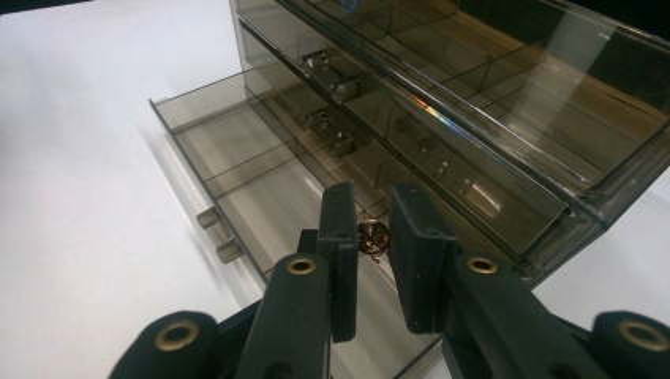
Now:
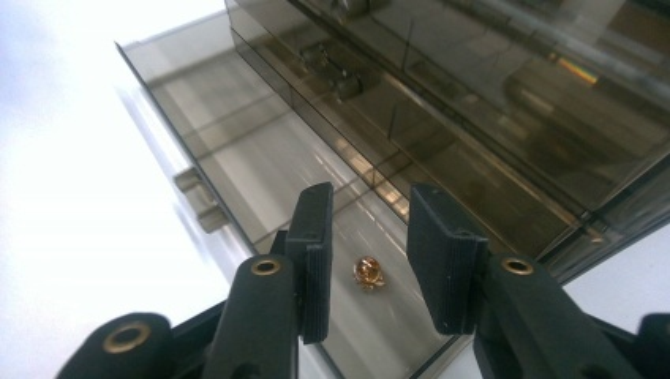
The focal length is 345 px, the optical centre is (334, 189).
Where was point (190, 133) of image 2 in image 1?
[209, 177]
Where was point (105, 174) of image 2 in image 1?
[135, 210]
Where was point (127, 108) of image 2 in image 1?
[153, 152]
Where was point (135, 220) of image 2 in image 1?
[161, 251]
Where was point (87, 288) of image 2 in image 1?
[121, 308]
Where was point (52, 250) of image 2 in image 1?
[92, 275]
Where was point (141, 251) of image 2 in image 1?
[166, 278]
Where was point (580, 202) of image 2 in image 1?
[511, 247]
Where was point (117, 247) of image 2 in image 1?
[146, 274]
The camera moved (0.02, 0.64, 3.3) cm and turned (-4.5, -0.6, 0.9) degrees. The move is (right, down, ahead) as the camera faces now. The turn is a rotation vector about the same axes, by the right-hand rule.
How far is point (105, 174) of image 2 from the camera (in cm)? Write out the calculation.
Same point in image 1: (135, 210)
Lens distortion: small
Without the rotation = (135, 210) rotated by (4.5, 0.6, -0.9) degrees = (140, 186)
Parallax in x = 140 - 105 = 35 px
Pixels from centre = 140 - 334 = -194 px
Depth = (focal length * move right - pixels from centre * move ahead) / parallax = (345 * 0.02 - (-194) * 3.3) / 35 = (6.9 - (-640.2)) / 35 = 647.1 / 35 = 18.5 cm
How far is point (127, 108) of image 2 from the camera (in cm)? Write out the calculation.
Same point in image 1: (153, 152)
Lens distortion: small
Without the rotation = (153, 152) rotated by (4.5, 0.6, -0.9) degrees = (155, 127)
Parallax in x = 155 - 127 = 28 px
Pixels from centre = 155 - 334 = -179 px
Depth = (focal length * move right - pixels from centre * move ahead) / parallax = (345 * 0.02 - (-179) * 3.3) / 28 = (6.9 - (-590.7)) / 28 = 597.6 / 28 = 21.3 cm
